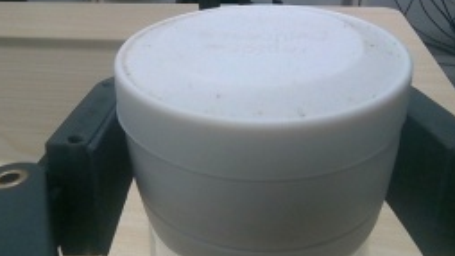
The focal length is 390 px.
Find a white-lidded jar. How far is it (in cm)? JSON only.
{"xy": [264, 86], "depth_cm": 6.2}
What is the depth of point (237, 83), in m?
0.063
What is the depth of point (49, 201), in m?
0.063
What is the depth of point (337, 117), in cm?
5.5
